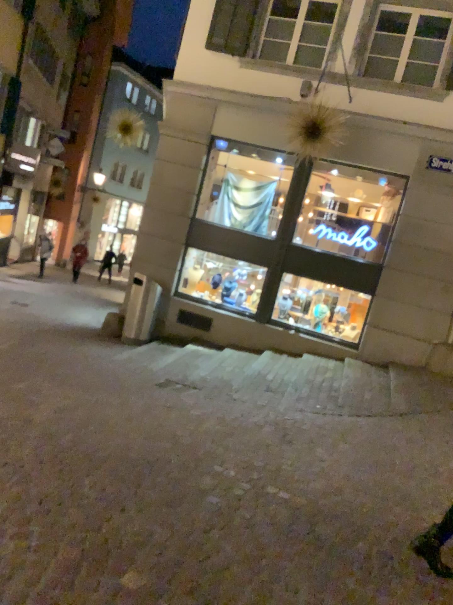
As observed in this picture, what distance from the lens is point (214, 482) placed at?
3252mm

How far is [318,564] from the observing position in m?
2.47

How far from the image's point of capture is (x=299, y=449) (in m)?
4.18

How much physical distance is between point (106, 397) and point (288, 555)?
271 centimetres

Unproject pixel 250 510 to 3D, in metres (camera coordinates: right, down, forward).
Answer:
(0.14, 1.23, 2.92)

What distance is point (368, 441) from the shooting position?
462 centimetres

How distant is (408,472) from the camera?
13.1 feet

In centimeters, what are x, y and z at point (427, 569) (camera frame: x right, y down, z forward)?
(101, 138, 255)

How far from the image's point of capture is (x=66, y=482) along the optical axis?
2908mm

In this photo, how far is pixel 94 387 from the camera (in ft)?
16.4

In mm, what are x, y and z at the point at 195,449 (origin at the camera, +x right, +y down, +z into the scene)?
(-225, 1149, 3807)

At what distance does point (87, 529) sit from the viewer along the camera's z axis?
2434 millimetres

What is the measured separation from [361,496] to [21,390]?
295cm

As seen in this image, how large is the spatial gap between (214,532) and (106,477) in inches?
31.9

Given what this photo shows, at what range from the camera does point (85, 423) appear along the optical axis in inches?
156
